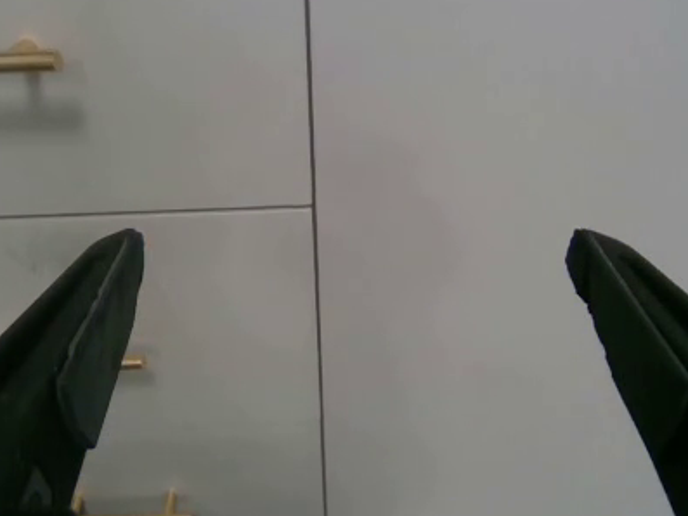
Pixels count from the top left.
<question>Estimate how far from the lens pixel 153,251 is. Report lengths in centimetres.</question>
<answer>35.7 centimetres</answer>
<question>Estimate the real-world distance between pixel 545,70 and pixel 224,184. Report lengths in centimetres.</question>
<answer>18.8 centimetres</answer>
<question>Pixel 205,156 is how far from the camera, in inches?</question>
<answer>12.6 inches</answer>
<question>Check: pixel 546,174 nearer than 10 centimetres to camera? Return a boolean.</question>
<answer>false</answer>
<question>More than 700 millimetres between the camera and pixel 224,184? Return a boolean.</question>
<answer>false</answer>
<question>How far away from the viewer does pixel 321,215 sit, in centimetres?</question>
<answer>35.0 centimetres</answer>
